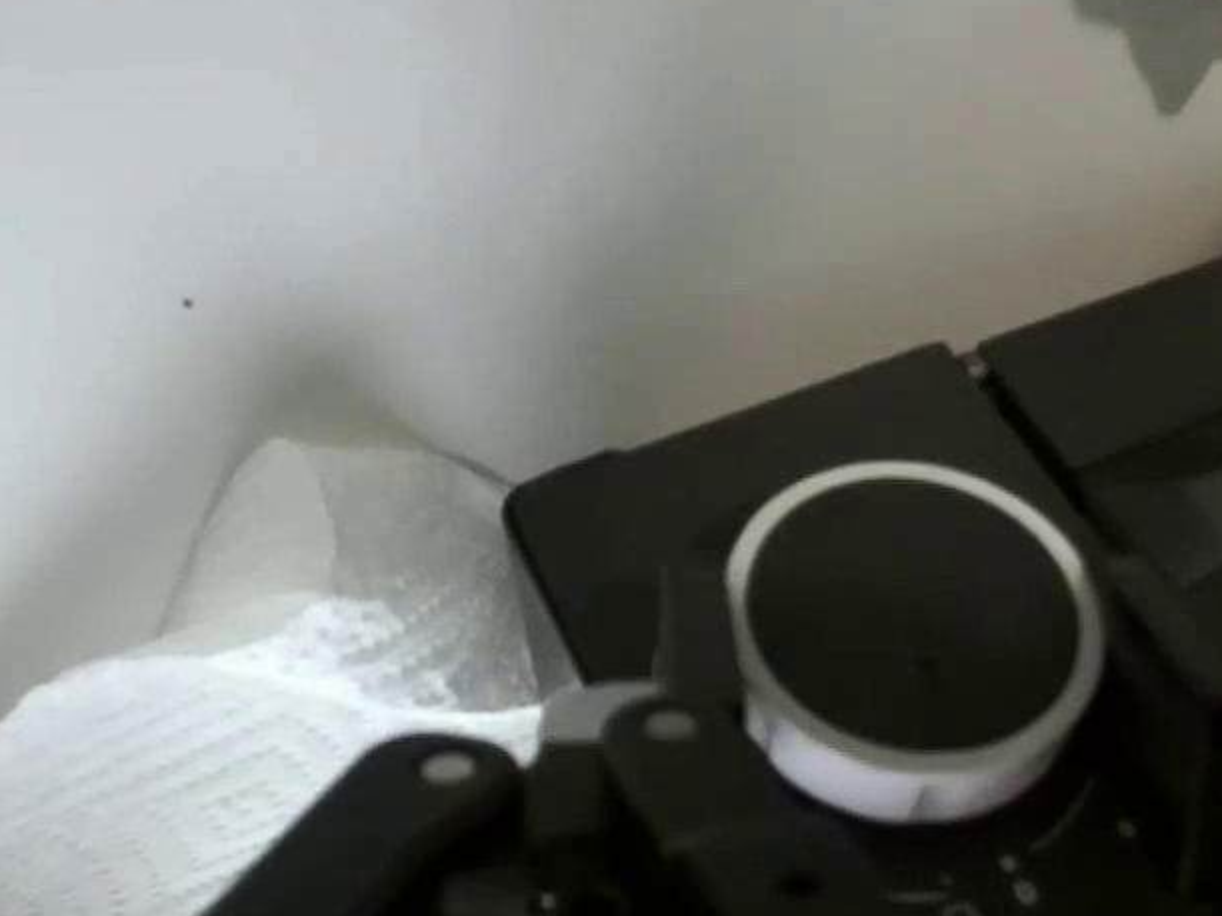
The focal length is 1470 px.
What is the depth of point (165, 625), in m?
0.20
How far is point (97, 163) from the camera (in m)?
0.17
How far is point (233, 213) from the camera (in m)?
0.18
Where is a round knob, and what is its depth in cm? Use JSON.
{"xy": [907, 577], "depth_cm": 16.2}
